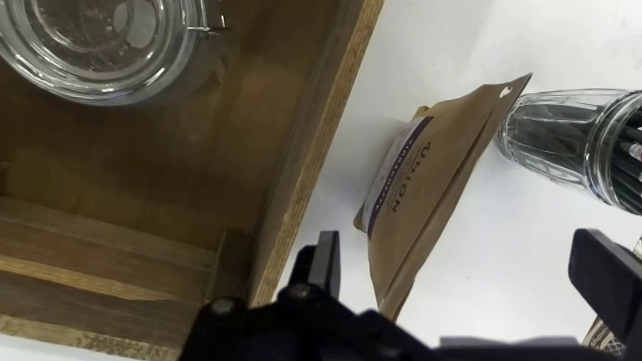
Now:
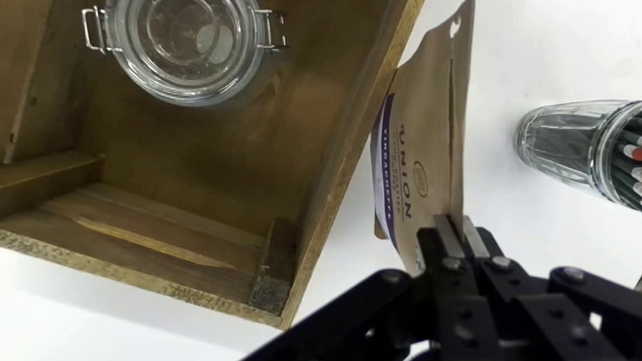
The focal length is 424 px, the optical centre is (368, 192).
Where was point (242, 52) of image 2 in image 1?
[168, 36]
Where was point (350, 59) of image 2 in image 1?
[308, 43]
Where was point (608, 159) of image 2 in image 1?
[607, 158]
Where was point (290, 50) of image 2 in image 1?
[232, 32]
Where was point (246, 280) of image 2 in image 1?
[189, 314]
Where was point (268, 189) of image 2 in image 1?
[216, 196]
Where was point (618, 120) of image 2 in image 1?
[618, 113]
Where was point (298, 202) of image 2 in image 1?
[253, 209]
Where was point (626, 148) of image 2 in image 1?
[632, 148]
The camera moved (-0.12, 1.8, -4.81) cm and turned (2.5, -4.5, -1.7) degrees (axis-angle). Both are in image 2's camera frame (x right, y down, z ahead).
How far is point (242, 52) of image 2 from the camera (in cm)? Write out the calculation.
Match in image 1: (168, 36)
Lens distortion: small
With the camera's turn undone = (168, 36) rotated by (-2.5, 4.5, 1.7) degrees = (214, 56)
Shift in x = 214 - 242 = -28 px
Pixels from centre = 214 - 368 = -154 px
Depth = (focal length · move right - pixels from centre · move ahead) / shift = (424 · (-0.12) - (-154) · (-4.81)) / (-28) = (-50.88 - 740.74) / (-28) = -791.62 / (-28) = 28.3 cm
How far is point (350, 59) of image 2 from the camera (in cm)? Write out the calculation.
Match in image 1: (308, 43)
Lens distortion: small
With the camera's turn undone = (308, 43) rotated by (-2.5, 4.5, 1.7) degrees = (346, 63)
Shift in x = 346 - 350 = -4 px, too small to triangulate
Depth by eye ≈ 38.2 cm
